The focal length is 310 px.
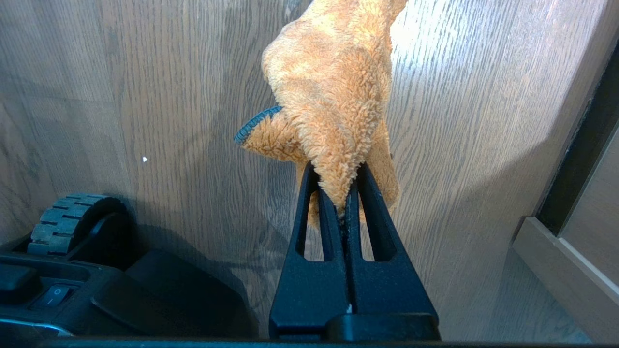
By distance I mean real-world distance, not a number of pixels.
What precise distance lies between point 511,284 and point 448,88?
1.239 feet

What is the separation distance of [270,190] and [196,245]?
0.173 metres

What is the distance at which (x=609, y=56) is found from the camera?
1.256 feet

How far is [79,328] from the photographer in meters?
0.273

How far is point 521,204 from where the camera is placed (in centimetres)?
47.1

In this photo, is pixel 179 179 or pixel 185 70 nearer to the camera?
pixel 185 70

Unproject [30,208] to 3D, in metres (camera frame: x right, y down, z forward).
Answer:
(-0.468, 0.060, 0.519)

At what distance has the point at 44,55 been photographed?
1.359ft

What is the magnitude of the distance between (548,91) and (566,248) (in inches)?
8.26

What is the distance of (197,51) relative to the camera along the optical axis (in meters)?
0.402

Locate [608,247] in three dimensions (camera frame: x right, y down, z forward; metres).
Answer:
(0.351, 0.087, 0.351)

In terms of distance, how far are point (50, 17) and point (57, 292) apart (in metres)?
0.340

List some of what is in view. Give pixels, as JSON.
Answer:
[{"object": "cloth", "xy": [334, 96]}]

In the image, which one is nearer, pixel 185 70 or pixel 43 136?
pixel 185 70

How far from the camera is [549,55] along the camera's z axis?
1.268 ft

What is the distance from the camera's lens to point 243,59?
0.404m

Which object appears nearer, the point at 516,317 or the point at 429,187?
the point at 429,187

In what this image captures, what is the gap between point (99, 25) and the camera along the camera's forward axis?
1.295ft
